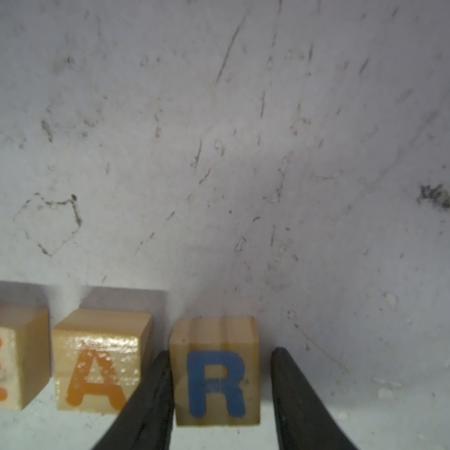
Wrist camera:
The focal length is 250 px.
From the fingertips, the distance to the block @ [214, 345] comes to 1.9 cm.
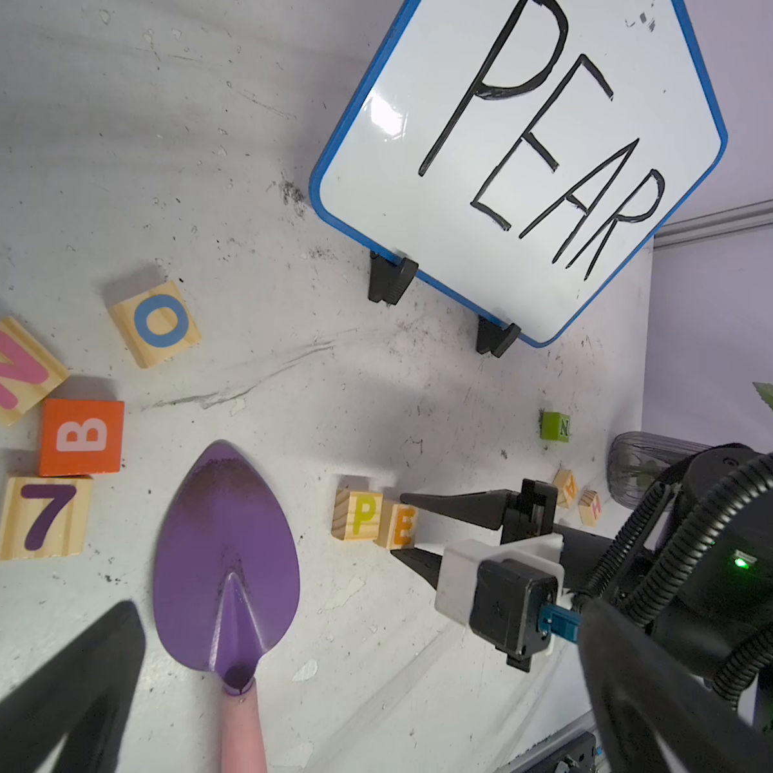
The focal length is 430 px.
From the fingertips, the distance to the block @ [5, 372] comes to 16.6 cm.
